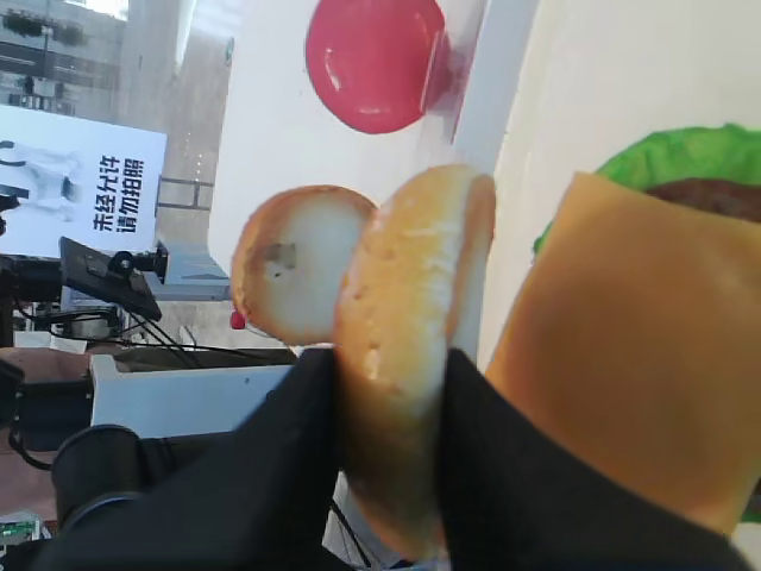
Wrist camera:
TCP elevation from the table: 13cm
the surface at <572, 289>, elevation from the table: 5cm
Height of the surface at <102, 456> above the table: 14cm
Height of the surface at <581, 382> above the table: 6cm
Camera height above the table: 20cm
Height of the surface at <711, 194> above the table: 4cm
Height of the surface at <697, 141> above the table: 2cm
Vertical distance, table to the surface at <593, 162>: 0cm
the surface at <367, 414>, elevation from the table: 14cm
